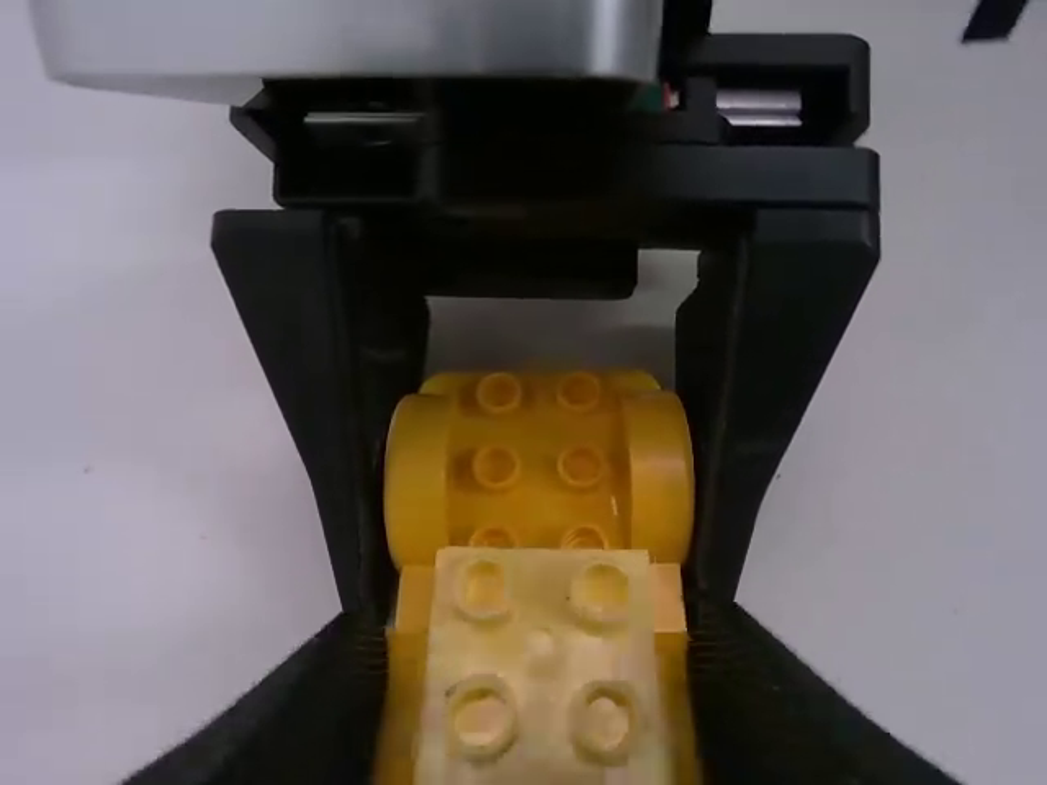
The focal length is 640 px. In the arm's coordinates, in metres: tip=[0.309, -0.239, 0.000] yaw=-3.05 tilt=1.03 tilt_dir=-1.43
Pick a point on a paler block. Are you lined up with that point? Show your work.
Paler block: pixel (540, 663)
Going straight down, the gripper lands at: (540, 630)
Offset right in the picture ≈ 0.001 m
Offset up in the picture ≈ -0.005 m
Picture right, in the arm's axes = (cos(yaw), sin(yaw)) = (cos(-3.05), sin(-3.05)) = (-0.996, -0.091)
Picture up, in the arm's axes = (-sin(yaw), cos(yaw)) = (0.091, -0.996)
Move = offset right × picture right + offset up × picture up = 0.001 × (-0.996, -0.091) + (-0.005) × (0.091, -0.996) = (-0.001, 0.005) m
New position = tip + move = (0.309, -0.239) + (-0.001, 0.005) = (0.308, -0.234) m
Distance to move = √((-0.001)² + 0.005²) = 0.005 m
Lined up (within 0.02 m)? 0.005 < 0.02, so yes
